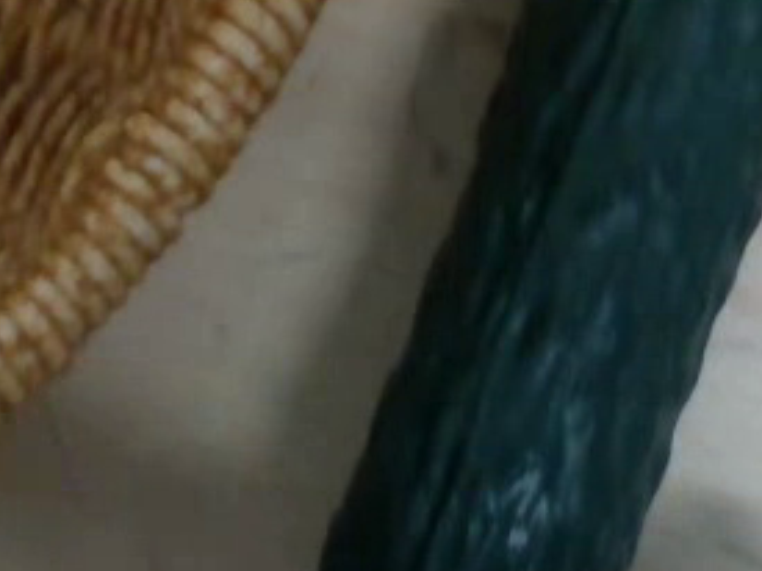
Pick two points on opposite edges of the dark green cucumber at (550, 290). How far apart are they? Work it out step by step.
Actual size: about 3.2 cm
Edges: (441, 250), (703, 348)
Apparent size = sqrt((703 - 441)^2 + (348 - 250)^2) = 280 px
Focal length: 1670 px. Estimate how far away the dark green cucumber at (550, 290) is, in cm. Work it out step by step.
Depth = focal length * actual size / apparent size = 1670 * 3.2 / 280 = 19.1 cm
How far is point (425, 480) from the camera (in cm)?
18.9
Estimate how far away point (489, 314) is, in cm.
19.0
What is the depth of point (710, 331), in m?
0.194
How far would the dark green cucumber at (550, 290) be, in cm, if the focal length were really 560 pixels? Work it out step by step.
Depth = focal length * actual size / apparent size = 560 * 3.2 / 280 = 6.4 cm
